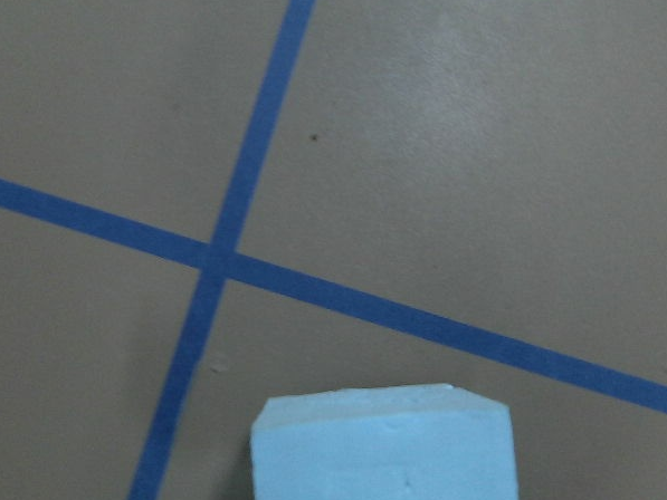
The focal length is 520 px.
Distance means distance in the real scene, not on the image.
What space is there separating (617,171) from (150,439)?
19.7cm

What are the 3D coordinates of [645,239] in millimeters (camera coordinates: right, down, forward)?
(118, -4, 195)

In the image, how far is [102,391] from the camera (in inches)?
6.91

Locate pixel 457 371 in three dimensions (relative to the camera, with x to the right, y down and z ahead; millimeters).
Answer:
(44, 43, 183)

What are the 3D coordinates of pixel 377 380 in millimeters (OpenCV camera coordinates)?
(15, 46, 181)

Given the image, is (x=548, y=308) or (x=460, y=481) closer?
(x=460, y=481)

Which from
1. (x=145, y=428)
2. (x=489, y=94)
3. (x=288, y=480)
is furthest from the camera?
(x=489, y=94)

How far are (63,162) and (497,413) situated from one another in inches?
6.54

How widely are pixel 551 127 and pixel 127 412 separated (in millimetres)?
186

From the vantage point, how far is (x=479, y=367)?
0.183 metres

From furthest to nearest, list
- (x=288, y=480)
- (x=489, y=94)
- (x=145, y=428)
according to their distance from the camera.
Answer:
(x=489, y=94) → (x=145, y=428) → (x=288, y=480)

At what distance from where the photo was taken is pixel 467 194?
19.3 cm

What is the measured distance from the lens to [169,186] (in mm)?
187

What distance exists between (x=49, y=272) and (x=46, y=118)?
0.185 ft

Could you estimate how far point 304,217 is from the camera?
0.188 m

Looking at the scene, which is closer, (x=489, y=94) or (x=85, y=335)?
(x=85, y=335)

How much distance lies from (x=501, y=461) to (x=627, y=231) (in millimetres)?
116

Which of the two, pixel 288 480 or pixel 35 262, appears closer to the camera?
pixel 288 480

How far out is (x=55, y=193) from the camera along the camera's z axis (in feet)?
0.603

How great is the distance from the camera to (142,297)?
181 mm

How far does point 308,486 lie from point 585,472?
115 mm

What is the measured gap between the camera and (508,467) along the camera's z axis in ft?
0.408

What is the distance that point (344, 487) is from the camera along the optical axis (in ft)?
0.396
